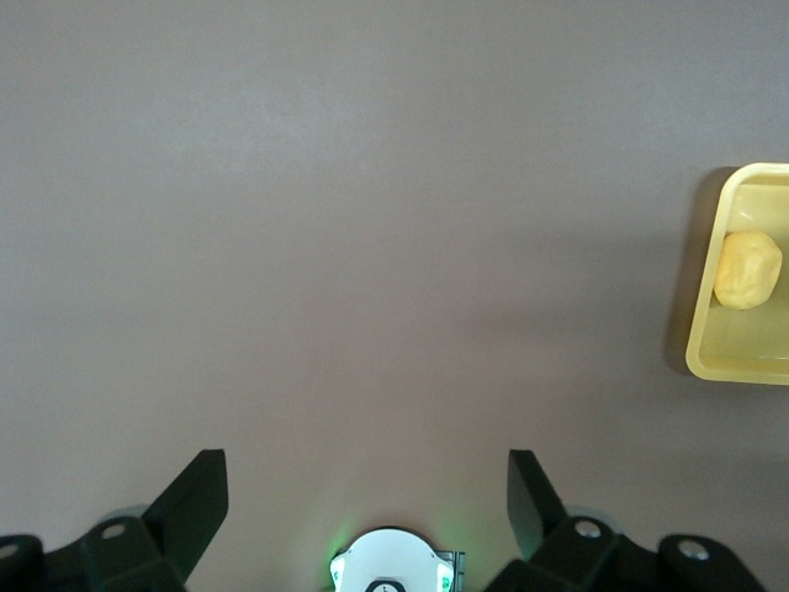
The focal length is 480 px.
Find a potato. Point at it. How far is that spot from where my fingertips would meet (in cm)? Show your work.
Where the fingertips would meet: pixel (368, 481), depth ≈ 16.4 cm
Potato: pixel (748, 268), depth ≈ 54.0 cm
Ahead = object depth - fingertip depth = 54.0 - 16.4 = 37.6 cm
Right of the fingertips ≈ 41.0 cm
Down from the fingertips ≈ -10.0 cm
Distance = √(ahead² + right² + down²) = √(37.6² + 41.0² + (-10.0)²) = 56.5 cm
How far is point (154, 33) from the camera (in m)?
0.564
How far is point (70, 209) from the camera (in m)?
0.629
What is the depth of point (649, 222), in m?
0.576
